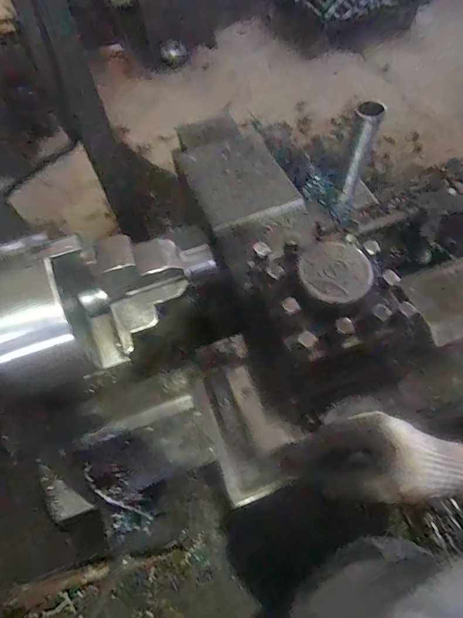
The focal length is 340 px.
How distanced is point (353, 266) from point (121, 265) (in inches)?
10.82

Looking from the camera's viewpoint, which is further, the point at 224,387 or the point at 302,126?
the point at 302,126

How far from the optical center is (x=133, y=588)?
1109 mm

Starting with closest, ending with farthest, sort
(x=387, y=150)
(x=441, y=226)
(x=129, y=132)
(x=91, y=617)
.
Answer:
(x=441, y=226) → (x=91, y=617) → (x=387, y=150) → (x=129, y=132)

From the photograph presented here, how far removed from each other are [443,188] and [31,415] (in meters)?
0.862

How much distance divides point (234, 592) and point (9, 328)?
1224 mm

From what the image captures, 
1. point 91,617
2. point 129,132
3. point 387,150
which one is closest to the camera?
point 91,617

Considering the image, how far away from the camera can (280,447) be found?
0.503m

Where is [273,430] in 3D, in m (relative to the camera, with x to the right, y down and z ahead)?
(0.063, 0.180, 0.514)

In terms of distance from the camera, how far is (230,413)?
21.07 inches

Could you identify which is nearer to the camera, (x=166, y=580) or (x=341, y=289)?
(x=341, y=289)

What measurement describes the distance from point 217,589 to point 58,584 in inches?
19.56

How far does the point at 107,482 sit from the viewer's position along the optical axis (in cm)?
57.8

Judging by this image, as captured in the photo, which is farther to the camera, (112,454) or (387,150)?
(387,150)

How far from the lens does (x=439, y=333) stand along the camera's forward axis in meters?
0.474

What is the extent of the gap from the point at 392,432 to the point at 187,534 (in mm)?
1135

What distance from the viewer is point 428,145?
233.4 centimetres

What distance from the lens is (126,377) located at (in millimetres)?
704

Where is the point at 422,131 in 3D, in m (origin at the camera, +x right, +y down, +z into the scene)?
(1.326, -1.229, 2.390)

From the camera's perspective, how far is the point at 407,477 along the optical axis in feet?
1.002

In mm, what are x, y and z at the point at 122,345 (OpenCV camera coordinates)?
(-144, 48, 456)

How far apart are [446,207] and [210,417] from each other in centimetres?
61.3

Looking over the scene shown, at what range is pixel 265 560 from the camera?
32.40 inches
